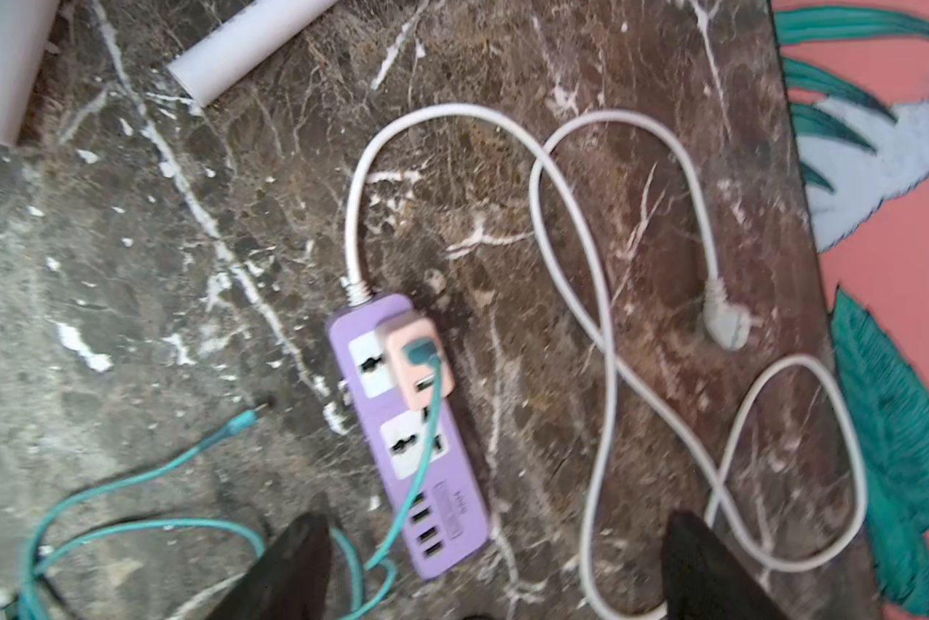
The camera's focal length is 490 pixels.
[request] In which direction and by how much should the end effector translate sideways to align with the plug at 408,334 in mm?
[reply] Left: 49 millimetres
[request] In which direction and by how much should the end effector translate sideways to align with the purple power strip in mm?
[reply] Left: 28 millimetres
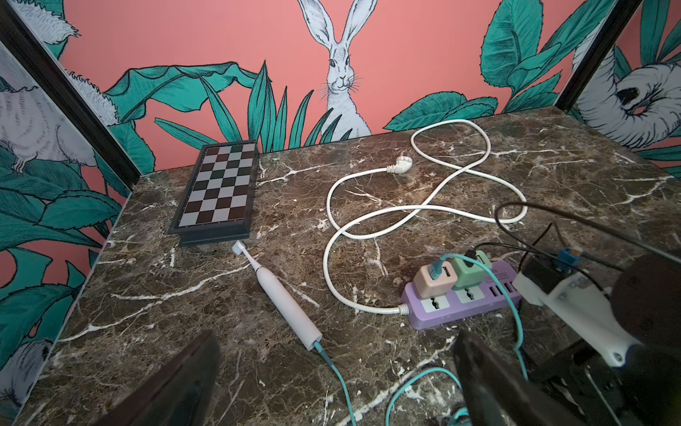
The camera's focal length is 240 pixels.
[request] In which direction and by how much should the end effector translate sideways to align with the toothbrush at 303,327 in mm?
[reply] Left: 39 millimetres
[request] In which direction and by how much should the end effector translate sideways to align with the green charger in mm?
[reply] Right: 167 millimetres
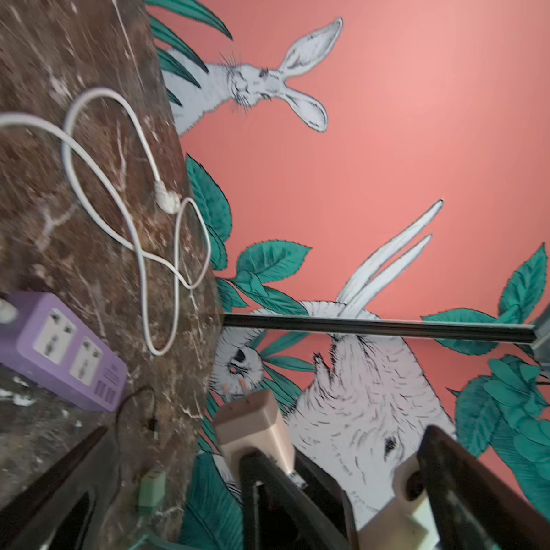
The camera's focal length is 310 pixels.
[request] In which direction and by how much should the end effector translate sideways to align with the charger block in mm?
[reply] Left: 173 millimetres
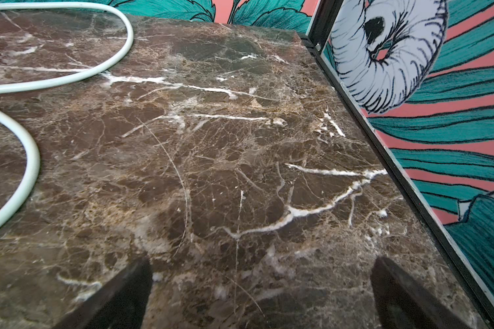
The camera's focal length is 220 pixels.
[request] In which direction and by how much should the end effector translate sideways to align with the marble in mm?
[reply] Left: 47 millimetres
